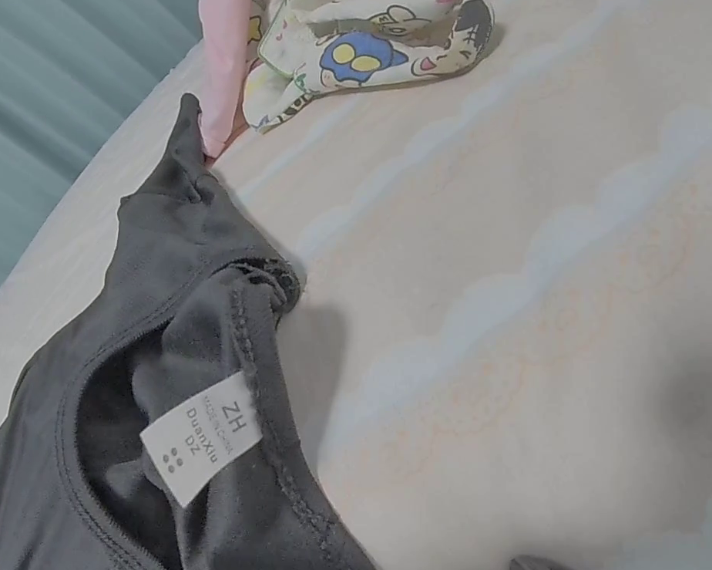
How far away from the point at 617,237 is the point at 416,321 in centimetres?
6.0

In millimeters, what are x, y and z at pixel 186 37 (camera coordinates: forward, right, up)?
(1220, -542, 865)

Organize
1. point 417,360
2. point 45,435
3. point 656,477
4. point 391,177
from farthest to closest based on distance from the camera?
point 45,435, point 391,177, point 417,360, point 656,477

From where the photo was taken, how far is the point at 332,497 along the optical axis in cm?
9.7

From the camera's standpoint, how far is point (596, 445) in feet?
0.24

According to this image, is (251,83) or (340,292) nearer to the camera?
(340,292)

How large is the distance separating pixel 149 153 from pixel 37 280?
339mm

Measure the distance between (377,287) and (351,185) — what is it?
6.0 cm

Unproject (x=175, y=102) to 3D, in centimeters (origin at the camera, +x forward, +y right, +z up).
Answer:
(58.2, -27.3, 29.7)

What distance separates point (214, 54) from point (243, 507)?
0.914 feet

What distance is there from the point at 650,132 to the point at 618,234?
0.141 ft

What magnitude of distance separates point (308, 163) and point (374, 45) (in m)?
0.07

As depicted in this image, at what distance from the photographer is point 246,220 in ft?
0.64

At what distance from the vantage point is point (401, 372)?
10.9cm

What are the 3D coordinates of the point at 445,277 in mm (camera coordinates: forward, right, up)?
(120, 27, 3)

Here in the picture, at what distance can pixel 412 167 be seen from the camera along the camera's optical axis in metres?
0.16

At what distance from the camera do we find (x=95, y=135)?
1.28m

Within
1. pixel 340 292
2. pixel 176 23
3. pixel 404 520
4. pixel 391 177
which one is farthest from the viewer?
pixel 176 23

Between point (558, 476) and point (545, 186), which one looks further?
point (545, 186)

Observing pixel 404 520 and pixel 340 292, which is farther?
pixel 340 292

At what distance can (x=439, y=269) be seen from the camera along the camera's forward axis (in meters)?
0.12

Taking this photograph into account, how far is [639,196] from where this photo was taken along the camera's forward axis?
0.10 meters

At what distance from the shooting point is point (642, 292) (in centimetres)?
8.7
